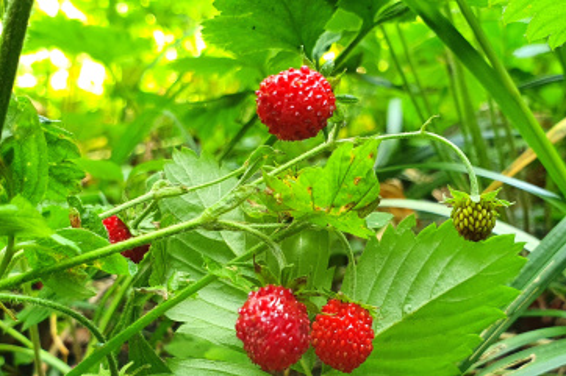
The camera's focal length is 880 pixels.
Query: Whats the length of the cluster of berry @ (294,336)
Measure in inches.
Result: Maybe 0.8 inches.
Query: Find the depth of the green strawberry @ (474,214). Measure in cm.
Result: About 14.8 centimetres from the camera.
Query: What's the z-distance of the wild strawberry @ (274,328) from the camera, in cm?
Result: Roughly 13.5 centimetres.
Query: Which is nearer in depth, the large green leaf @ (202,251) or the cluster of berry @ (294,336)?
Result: The cluster of berry is in front.
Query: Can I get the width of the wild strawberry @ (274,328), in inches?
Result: That'd be about 0.4 inches.
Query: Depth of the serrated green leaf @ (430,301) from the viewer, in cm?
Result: The serrated green leaf @ (430,301) sits about 15.7 centimetres away.
